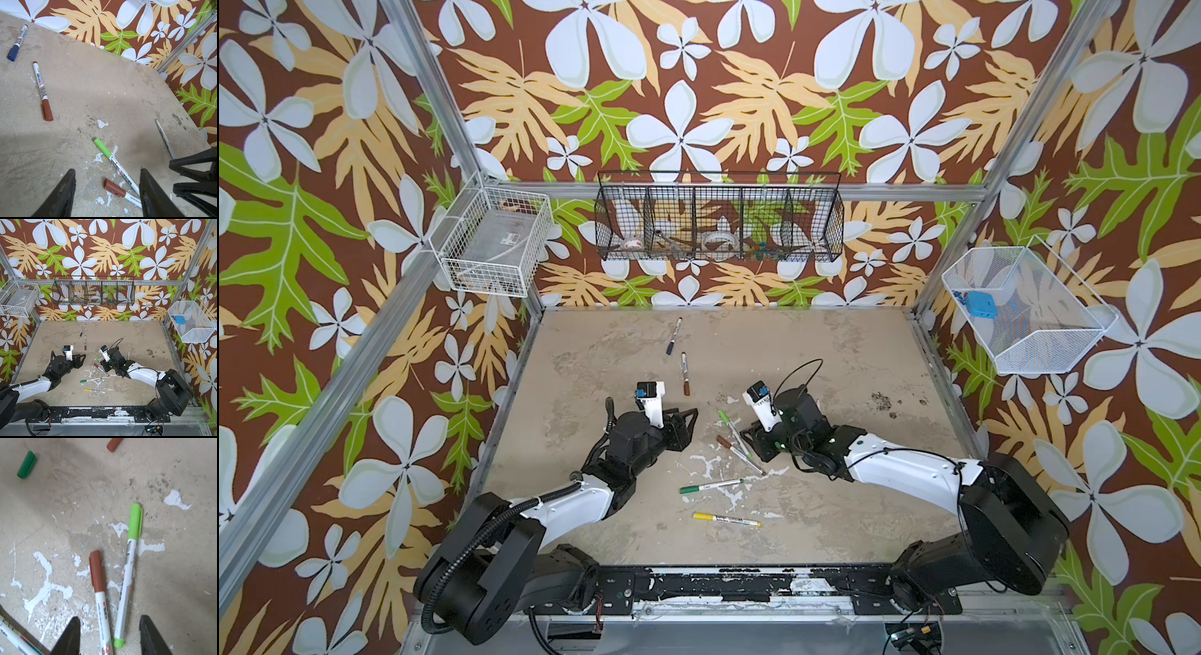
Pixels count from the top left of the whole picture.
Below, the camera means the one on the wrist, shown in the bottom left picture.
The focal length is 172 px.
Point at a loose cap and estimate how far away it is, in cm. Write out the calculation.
Position in the image: (27, 465)
Edges: (21, 478), (34, 453)
Size in the image = √((34 - 21)² + (478 - 453)²) = 28 px
True size ≈ 4.2 cm
Distance = focal length · true size / size in the image = 172 · 4.2 / 28 = 25.8 cm
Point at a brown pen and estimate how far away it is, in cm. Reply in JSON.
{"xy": [104, 614], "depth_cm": 17.2}
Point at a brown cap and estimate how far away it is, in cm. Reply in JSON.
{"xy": [97, 571], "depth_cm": 18.5}
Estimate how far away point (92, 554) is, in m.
0.191
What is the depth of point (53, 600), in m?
0.194
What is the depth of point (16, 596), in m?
0.204
